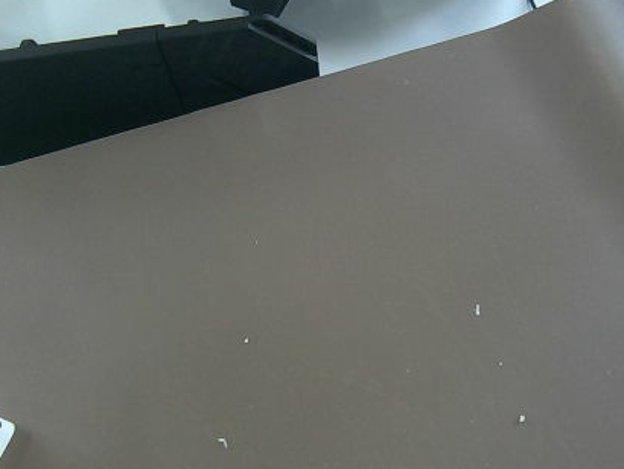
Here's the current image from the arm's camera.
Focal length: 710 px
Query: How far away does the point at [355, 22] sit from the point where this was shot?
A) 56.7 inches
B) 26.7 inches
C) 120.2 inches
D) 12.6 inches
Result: B
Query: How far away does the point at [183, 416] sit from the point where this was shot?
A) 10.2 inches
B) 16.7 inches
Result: B
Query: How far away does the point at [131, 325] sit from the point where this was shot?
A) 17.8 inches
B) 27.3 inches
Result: A
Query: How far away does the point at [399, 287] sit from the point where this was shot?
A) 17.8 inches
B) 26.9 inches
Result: A
